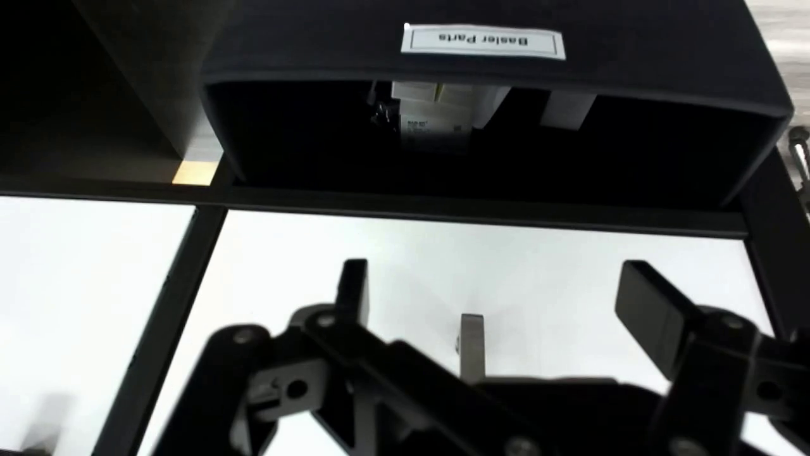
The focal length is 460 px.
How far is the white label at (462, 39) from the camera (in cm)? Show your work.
Actual span ≈ 8.8 cm
Endpoints: (403, 37), (562, 44)
Span in the image = √((562 - 403)² + (44 - 37)²) = 159 px
Depth = focal length · actual span / span in the image = 460 · 8.8 / 159 = 25.5 cm
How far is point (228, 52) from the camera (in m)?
0.263
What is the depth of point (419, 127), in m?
0.574
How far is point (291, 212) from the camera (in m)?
0.313
